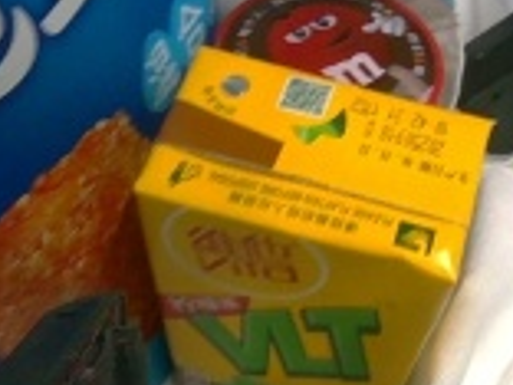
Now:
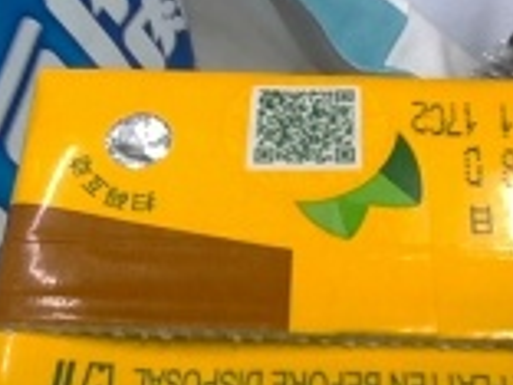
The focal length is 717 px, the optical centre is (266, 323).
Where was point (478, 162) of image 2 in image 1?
moved
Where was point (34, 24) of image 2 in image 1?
out of view
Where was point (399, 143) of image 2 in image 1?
moved
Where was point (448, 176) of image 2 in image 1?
moved
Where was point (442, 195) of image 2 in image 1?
moved
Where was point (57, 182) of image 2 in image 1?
moved
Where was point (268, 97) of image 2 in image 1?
moved
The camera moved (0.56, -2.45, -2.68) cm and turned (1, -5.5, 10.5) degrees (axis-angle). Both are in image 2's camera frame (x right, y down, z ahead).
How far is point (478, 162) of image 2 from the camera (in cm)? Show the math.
Match in image 1: it moved, so can't triangulate
Depth by eye ≈ 7.2 cm
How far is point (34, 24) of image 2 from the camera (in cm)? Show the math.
Match in image 1: out of view, so can't triangulate
Depth by eye ≈ 14.9 cm
